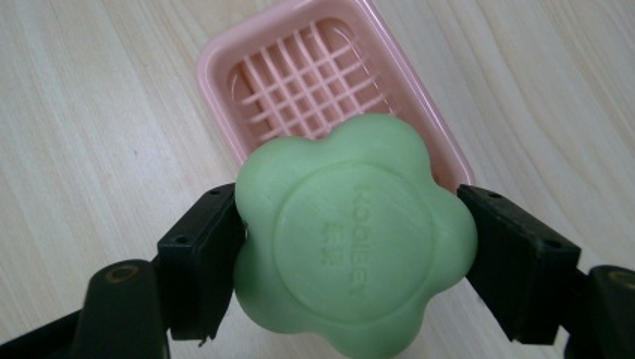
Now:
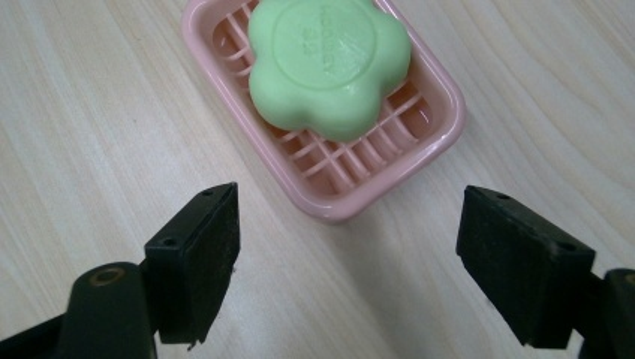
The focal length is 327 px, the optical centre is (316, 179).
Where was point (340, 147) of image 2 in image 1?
hidden
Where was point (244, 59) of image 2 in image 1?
[259, 104]
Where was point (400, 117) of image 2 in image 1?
hidden
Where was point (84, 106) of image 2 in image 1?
[81, 131]
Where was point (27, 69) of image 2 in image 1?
[21, 84]
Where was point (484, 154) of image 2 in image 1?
hidden
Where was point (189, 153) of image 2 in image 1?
[191, 192]
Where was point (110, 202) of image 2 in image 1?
[103, 236]
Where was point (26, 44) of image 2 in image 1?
[21, 56]
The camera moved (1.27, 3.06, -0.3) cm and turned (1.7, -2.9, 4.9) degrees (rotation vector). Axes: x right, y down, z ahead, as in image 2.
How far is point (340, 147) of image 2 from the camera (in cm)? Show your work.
Same point in image 1: hidden, so can't triangulate
Estimated depth ~ 15.0 cm
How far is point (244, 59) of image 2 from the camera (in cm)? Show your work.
Same point in image 1: (259, 104)
Lens distortion: small
Without the rotation = (259, 104) rotated by (-1.7, 2.9, -4.9) degrees = (271, 119)
Parallax in y = 119 - 59 = 60 px
Pixels from centre = 119 - 179 = -60 px
Depth = (focal length * move down - pixels from centre * move ahead) / parallax = (327 * 3.06 - (-60) * (-0.3)) / 60 = (1000.62 - 18) / 60 = 982.62 / 60 = 16.4 cm
